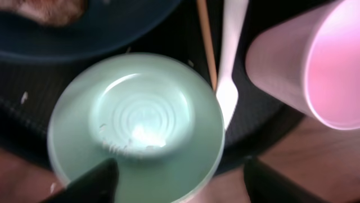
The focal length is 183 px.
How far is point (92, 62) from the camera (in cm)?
15.2
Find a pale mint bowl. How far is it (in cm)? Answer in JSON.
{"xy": [137, 120], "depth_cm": 16.3}
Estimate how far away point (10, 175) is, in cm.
16.5
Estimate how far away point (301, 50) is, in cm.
10.0
